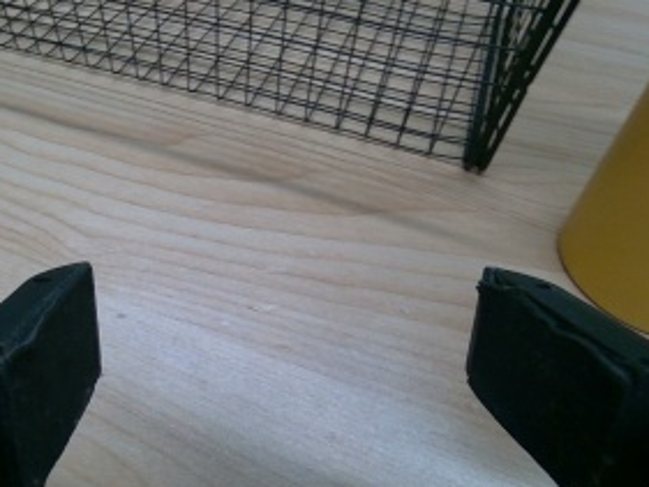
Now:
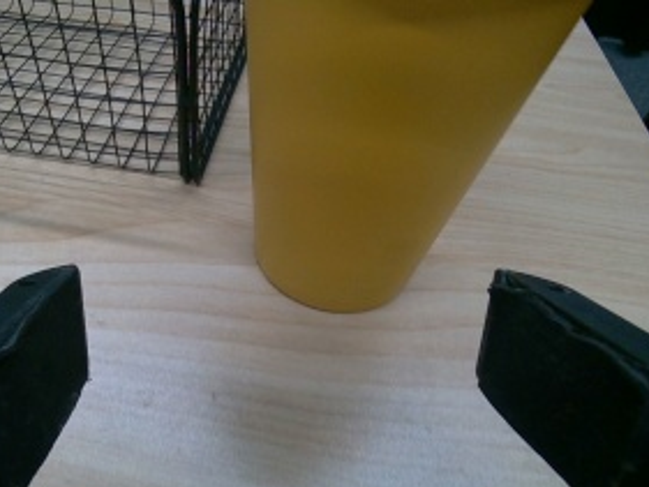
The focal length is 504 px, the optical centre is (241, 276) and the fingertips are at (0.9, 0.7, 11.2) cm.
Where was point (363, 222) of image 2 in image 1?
out of view
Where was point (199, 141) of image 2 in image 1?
[487, 130]
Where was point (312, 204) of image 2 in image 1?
out of view
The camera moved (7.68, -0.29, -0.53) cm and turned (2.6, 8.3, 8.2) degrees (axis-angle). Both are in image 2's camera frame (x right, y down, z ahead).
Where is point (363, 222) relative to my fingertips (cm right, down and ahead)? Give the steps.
Match in image 1: out of view, so can't triangulate
Depth by eye ≈ 13.8 cm
Right of the camera = (x - centre x) * depth / focal length = (363 - 241) * 13.8 / 504 = 3.3 cm
Down from the camera = (y - centre y) * depth / focal length = (222 - 276) * 13.8 / 504 = -1.5 cm
From the fingertips = (right, down, depth) - fingertips = (3.3, -1.5, 13.8) - (0.9, 0.7, 11.2) = (2.4, -2.2, 2.6) cm
Between the fingers? no
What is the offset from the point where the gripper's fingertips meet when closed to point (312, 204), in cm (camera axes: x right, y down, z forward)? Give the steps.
Match in image 1: out of view, so can't triangulate
Depth by eye ≈ 13.8 cm
Right of the camera = (x - centre x) * depth / focal length = (312 - 241) * 13.8 / 504 = 1.9 cm
Down from the camera = (y - centre y) * depth / focal length = (204 - 276) * 13.8 / 504 = -2.0 cm
From the fingertips = (right, down, depth) - fingertips = (1.9, -2.0, 13.8) - (0.9, 0.7, 11.2) = (1.0, -2.7, 2.6) cm
Between the fingers? no
